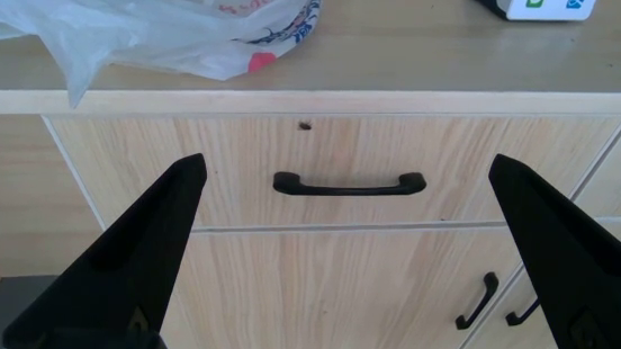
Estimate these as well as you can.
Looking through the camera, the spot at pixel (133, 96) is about twenty-six centimetres away.
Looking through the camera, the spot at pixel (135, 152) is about thirty centimetres away.
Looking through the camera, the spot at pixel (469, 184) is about thirty-three centimetres away.
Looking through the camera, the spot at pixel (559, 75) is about thirty centimetres away.
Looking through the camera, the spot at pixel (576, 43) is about thirty-five centimetres away.
